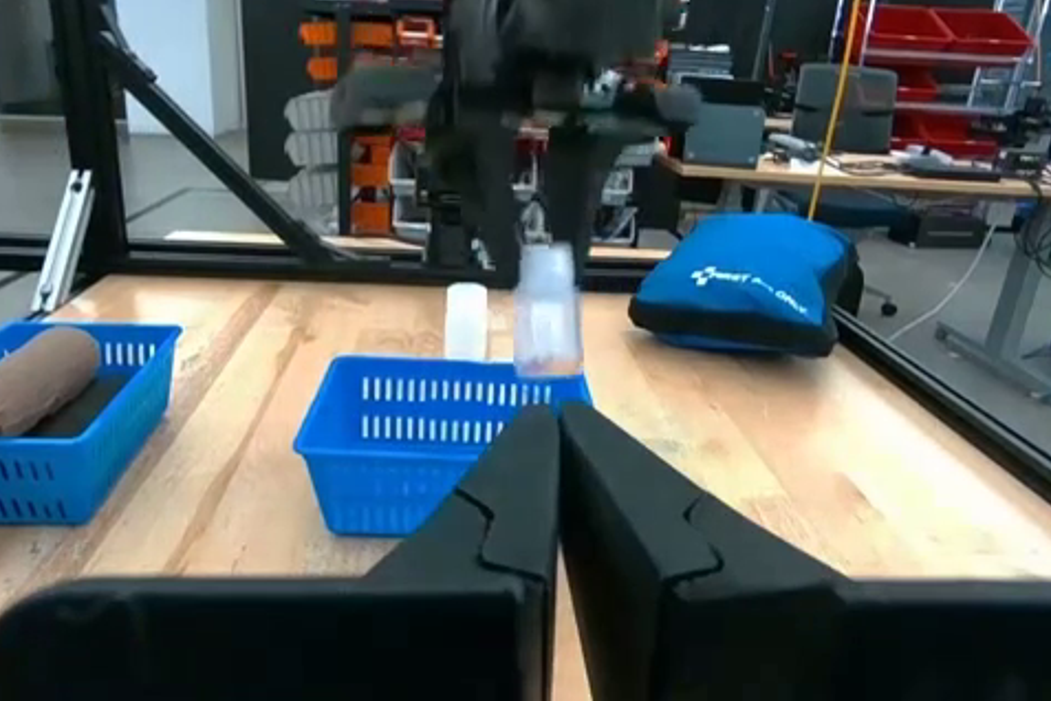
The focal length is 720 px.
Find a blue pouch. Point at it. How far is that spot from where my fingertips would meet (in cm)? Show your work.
Where the fingertips would meet: pixel (548, 431), depth ≈ 10.9 cm
Blue pouch: pixel (739, 294), depth ≈ 57.9 cm
Forward = object depth - fingertip depth = 57.9 - 10.9 = 47.0 cm
Right of the fingertips ≈ 20.0 cm
Down from the fingertips ≈ -3.1 cm
Total distance = √(forward² + right² + down²) = √(47.0² + 20.0² + (-3.1)²) = 51.2 cm
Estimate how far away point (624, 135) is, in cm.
33.9
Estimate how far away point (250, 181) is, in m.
0.716
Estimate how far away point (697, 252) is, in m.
0.645
